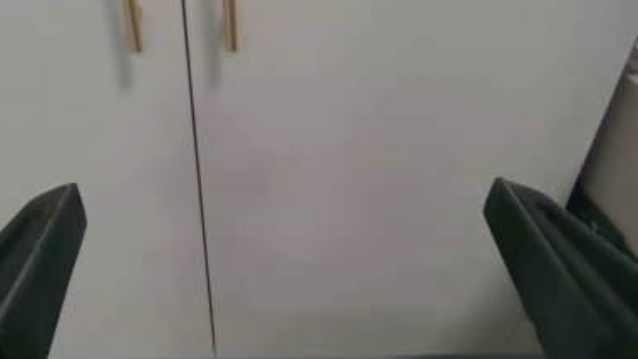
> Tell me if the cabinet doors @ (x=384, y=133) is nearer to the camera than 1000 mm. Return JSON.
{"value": true}
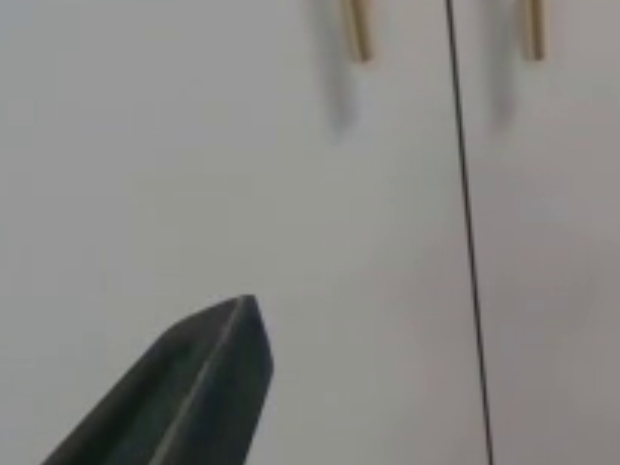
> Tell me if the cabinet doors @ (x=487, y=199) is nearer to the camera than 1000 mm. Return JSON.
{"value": true}
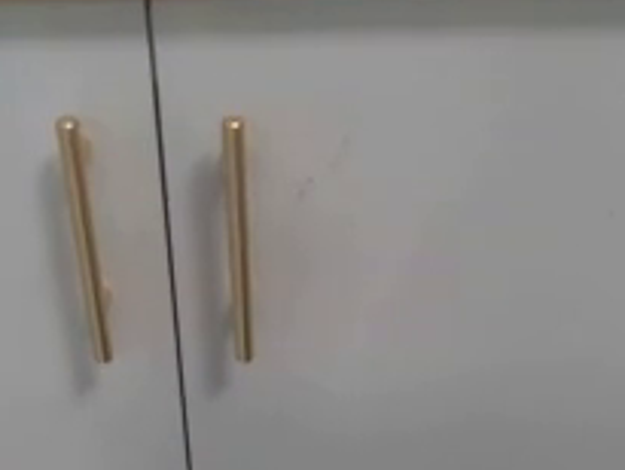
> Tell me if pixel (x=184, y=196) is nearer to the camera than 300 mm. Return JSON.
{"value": false}
